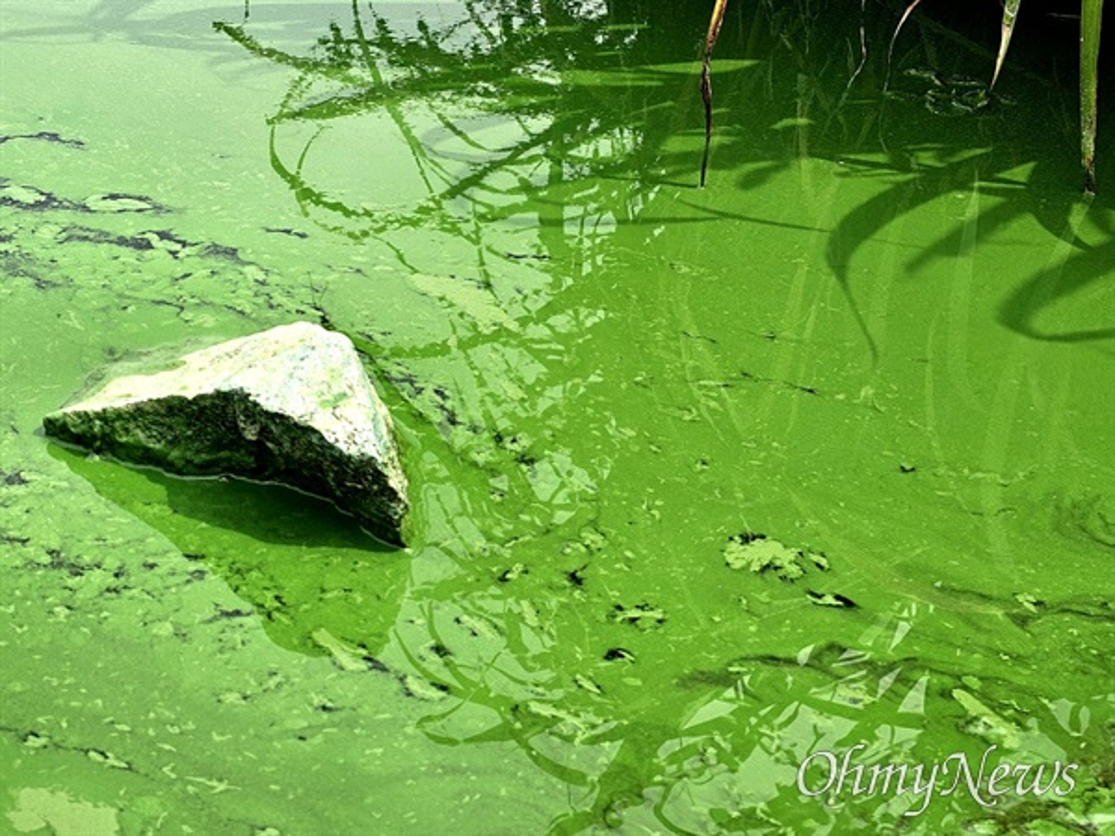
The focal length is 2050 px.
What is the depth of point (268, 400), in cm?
224.0
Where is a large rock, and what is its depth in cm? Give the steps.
Location: (259, 422)
Edge pixels: (51, 415), (393, 441)
Apparent size = sqrt((393 - 51)^2 + (441 - 415)^2) = 343 px
Physical size: about 38.0 cm
Depth = focal length * physical size / apparent size = 2050 * 38.0 / 343 = 227.1 cm
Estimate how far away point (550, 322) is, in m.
2.610
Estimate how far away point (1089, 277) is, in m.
2.809
